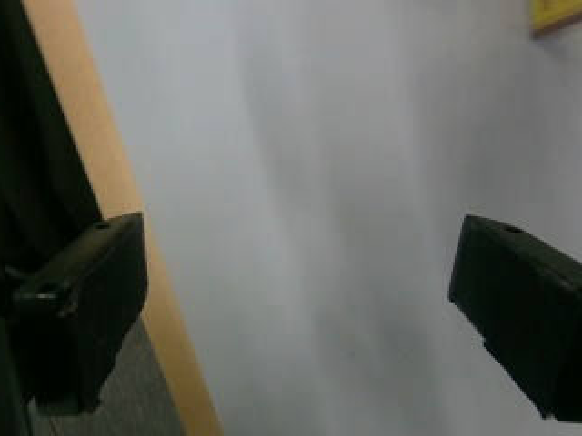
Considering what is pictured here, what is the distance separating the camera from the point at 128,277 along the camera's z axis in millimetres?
85

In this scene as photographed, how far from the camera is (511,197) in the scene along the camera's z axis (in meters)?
0.177

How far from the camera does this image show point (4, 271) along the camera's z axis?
0.291 meters

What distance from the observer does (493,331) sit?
0.286 ft

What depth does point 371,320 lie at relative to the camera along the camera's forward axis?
0.194 meters

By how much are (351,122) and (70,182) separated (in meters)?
0.189

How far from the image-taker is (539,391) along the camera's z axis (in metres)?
0.075

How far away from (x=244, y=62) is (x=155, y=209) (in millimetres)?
81

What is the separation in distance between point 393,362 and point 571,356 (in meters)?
0.138

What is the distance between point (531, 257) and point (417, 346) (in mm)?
130

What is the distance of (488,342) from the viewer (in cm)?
8.9

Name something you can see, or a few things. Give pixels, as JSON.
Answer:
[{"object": "box", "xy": [570, 9]}]

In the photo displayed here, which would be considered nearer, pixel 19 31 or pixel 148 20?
pixel 148 20

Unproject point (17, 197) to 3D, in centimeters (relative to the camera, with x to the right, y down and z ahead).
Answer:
(-17.7, -1.4, 24.1)

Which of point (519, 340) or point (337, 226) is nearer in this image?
point (519, 340)

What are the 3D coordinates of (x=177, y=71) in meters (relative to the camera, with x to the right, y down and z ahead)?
(-0.051, -0.066, 0.174)

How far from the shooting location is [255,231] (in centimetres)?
18.8

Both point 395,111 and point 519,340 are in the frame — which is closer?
point 519,340
